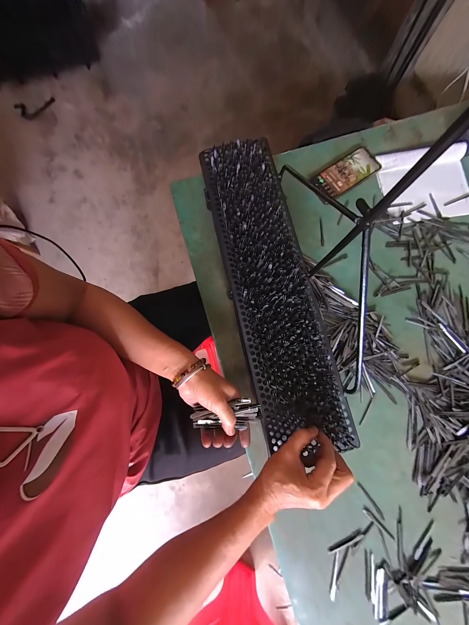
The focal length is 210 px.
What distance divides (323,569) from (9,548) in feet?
1.51

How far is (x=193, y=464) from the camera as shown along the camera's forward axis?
431 millimetres

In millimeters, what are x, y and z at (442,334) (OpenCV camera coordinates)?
(424, 45, 421)

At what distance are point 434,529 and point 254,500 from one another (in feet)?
1.20

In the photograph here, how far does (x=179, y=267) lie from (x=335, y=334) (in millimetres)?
918

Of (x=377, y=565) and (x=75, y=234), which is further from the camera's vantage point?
(x=75, y=234)

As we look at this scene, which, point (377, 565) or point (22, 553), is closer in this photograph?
point (22, 553)

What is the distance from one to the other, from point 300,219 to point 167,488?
121.3cm

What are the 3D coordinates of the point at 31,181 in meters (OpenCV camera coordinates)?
(-1.197, -0.773, 1.215)

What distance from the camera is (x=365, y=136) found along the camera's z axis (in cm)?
50.8

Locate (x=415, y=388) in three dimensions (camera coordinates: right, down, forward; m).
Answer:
(0.354, 0.149, 0.403)

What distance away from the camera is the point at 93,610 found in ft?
0.76

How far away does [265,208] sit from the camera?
384 millimetres

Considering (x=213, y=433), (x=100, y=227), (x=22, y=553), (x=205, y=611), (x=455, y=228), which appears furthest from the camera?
(x=100, y=227)

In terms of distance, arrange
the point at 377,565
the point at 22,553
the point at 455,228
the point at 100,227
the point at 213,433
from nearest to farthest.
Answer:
the point at 22,553 < the point at 213,433 < the point at 377,565 < the point at 455,228 < the point at 100,227

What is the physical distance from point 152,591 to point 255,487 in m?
0.16

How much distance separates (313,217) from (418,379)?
0.40 meters

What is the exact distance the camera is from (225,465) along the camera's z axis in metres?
0.97

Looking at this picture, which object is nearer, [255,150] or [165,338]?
[165,338]

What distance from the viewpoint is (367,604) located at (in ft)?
1.12

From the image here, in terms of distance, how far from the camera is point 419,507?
369mm

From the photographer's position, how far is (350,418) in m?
0.34

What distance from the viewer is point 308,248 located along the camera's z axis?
46.4 cm
